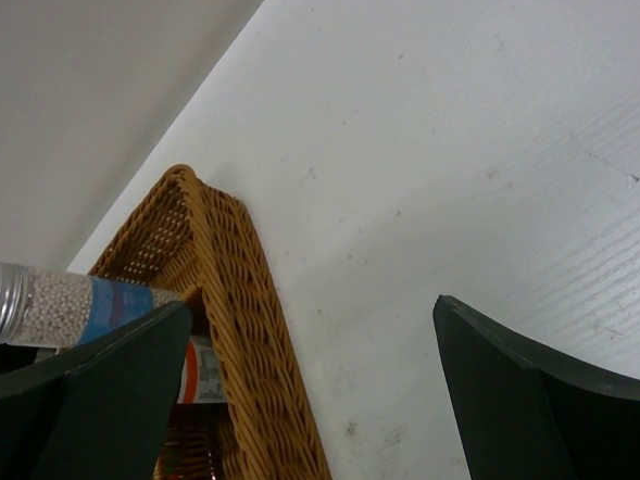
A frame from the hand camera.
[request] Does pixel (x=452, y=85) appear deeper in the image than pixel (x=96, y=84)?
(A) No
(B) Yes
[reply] A
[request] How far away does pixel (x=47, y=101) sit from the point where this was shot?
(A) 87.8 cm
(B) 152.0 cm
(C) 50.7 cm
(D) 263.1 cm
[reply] C
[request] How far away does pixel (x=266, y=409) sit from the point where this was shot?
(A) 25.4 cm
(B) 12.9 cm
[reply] A
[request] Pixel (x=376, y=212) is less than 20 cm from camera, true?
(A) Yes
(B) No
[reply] B
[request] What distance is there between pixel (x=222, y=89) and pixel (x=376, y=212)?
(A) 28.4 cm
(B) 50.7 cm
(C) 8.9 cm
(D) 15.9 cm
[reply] A
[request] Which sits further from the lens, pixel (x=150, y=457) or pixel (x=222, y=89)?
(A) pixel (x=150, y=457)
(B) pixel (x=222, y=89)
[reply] B
